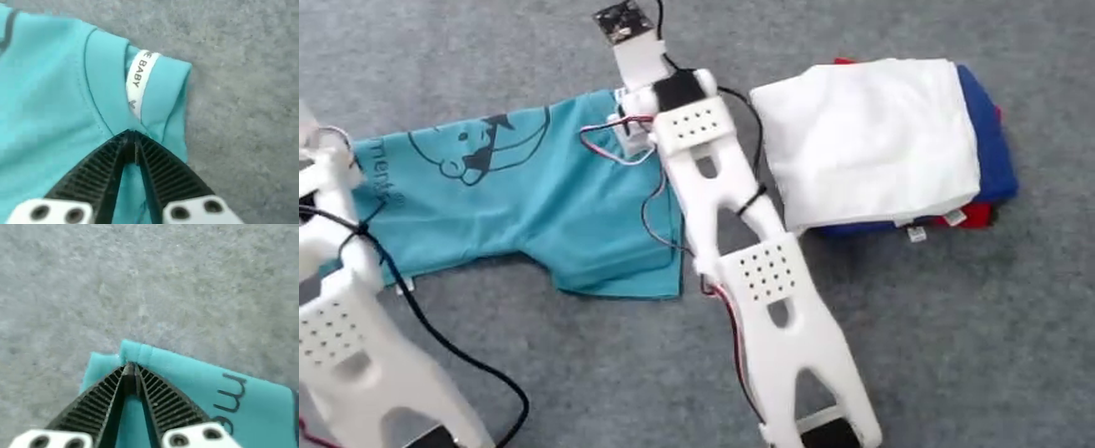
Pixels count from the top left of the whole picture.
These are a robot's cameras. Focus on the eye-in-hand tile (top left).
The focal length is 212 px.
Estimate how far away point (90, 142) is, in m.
0.122
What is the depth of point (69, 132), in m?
0.121
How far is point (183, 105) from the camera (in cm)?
12.1
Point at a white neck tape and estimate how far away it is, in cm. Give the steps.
Location: (140, 80)
Opposite edges: (131, 108), (147, 51)
Size in the image = √((147 − 131)² + (108 − 51)²) = 59 px
True size ≈ 3.3 cm
Distance = focal length × true size ÷ size in the image = 212 × 3.3 ÷ 59 = 11.9 cm
